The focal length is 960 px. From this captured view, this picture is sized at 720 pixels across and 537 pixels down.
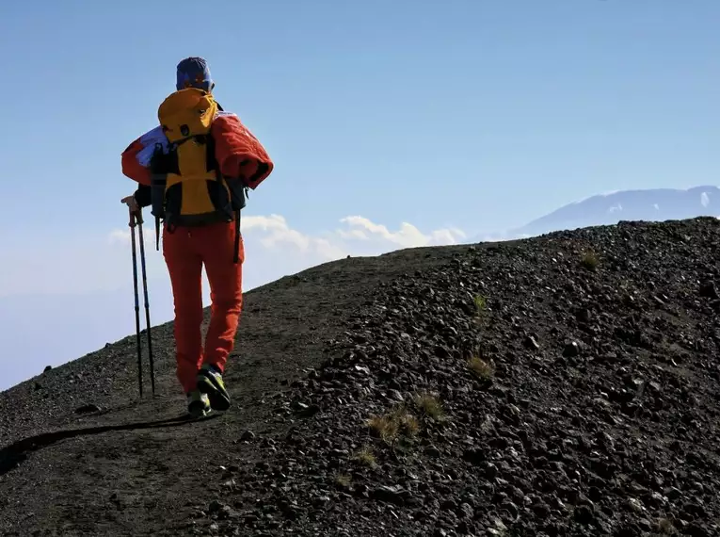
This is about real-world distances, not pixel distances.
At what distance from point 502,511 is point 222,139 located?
403 centimetres

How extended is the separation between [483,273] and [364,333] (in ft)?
10.1

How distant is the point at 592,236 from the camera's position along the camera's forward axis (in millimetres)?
16047

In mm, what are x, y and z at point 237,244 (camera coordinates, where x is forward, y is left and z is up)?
(8859, 1132, 222)

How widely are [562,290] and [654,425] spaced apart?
9.74 feet

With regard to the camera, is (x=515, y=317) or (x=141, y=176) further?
(x=515, y=317)

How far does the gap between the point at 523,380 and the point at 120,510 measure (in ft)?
16.3

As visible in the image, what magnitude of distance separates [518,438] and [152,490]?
11.6ft

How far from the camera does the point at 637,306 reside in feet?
45.1

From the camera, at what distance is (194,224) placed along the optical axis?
346 inches

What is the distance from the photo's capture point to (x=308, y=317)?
11617mm

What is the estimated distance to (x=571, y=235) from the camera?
15898mm

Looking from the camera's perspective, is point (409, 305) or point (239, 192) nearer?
point (239, 192)

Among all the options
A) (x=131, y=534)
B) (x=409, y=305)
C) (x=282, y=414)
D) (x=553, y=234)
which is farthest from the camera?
(x=553, y=234)

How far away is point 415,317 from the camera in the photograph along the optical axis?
11008mm

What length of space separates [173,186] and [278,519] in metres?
3.48

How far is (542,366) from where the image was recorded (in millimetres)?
10992

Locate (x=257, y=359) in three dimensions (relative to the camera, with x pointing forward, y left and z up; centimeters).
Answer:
(1035, 111, -98)

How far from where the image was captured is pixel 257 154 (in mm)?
8750

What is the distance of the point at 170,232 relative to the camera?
890 centimetres

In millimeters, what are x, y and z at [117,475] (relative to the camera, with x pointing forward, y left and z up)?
(7574, 1921, -1634)

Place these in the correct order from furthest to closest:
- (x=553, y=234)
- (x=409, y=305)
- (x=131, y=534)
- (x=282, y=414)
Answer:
(x=553, y=234) > (x=409, y=305) > (x=282, y=414) > (x=131, y=534)

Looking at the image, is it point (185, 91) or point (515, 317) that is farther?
point (515, 317)
